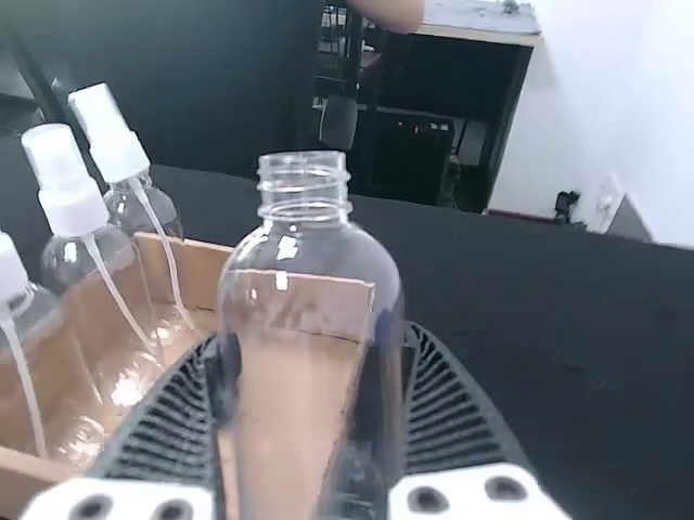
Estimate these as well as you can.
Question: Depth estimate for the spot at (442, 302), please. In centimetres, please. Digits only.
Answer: 33.2

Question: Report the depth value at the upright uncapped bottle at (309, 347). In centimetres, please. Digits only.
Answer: 10.9

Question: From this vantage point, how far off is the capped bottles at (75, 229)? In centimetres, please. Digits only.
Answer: 20.2

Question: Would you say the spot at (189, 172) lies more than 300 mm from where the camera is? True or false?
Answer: true

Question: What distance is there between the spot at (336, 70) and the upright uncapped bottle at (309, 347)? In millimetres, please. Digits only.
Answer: 1136

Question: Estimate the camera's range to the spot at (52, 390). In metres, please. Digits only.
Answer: 0.210

